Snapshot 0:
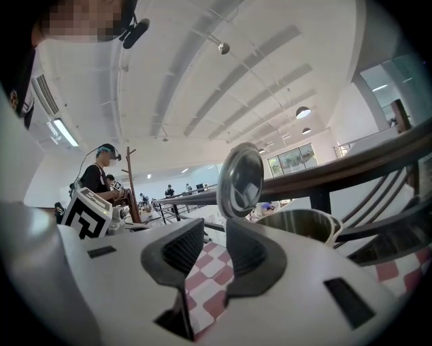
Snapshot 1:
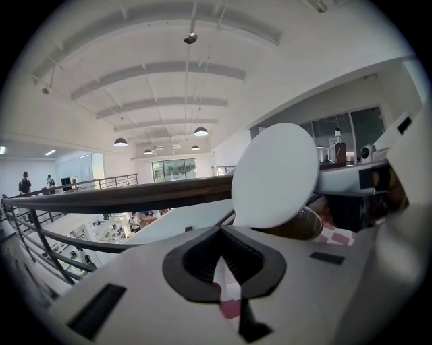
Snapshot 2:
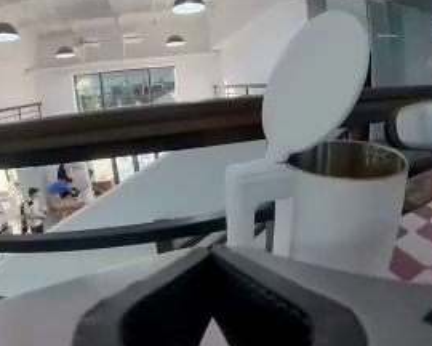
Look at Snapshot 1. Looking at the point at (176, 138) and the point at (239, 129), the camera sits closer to the point at (239, 129).
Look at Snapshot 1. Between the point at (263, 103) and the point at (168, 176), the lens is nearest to the point at (263, 103).
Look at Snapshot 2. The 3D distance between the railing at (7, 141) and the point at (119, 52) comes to 20 feet.
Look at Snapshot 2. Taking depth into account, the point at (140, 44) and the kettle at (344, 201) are 21 feet apart.
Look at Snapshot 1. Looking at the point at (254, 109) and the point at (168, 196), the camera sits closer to the point at (168, 196).
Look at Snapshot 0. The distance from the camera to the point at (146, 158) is 12 feet.
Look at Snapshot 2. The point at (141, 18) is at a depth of 17 feet.
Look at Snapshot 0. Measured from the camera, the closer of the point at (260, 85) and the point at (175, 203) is the point at (175, 203).
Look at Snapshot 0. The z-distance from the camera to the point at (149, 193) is 15 feet.
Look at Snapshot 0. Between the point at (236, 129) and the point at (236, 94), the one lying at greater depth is the point at (236, 129).
